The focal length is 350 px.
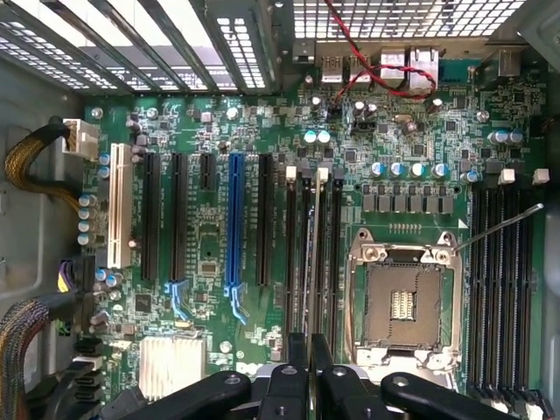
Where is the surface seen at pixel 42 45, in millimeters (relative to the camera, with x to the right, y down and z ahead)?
(-123, -88, 176)

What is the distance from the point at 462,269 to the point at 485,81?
125 mm

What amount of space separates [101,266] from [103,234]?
23 mm

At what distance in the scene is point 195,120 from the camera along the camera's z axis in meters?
0.25

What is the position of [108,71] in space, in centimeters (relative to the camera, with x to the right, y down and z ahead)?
(-10.6, -8.8, 21.0)

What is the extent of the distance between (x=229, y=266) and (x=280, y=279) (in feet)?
0.12

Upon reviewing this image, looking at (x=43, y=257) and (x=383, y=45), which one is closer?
(x=383, y=45)

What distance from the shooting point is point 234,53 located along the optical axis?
18.1 centimetres

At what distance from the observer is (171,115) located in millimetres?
248

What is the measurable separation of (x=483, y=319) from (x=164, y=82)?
0.27 m

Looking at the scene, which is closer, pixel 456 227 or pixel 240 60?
pixel 240 60

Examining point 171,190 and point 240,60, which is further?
point 171,190

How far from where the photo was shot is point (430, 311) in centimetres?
23.3

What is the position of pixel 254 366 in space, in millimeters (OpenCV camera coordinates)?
(-18, 108, 243)

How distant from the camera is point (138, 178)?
248mm

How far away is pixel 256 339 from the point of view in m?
0.24

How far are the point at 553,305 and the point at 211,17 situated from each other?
26.2 centimetres

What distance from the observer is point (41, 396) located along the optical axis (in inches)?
9.15

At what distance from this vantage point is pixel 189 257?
247mm

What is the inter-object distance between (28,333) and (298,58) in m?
0.22

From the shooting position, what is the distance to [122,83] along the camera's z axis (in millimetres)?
229
